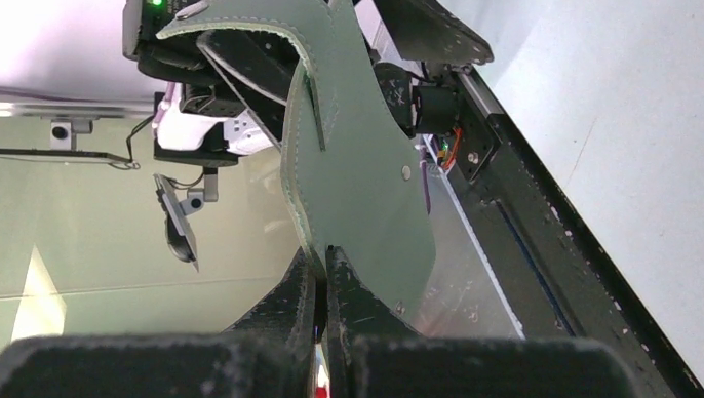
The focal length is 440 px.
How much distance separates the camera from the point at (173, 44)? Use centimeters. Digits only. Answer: 29.6
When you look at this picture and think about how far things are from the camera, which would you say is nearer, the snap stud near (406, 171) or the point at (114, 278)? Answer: snap stud near (406, 171)
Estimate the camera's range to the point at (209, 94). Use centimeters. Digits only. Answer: 37.5
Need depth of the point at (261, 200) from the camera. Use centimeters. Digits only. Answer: 164.1
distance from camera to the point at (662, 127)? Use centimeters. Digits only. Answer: 35.0
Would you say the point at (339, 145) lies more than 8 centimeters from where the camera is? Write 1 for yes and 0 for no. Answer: 1
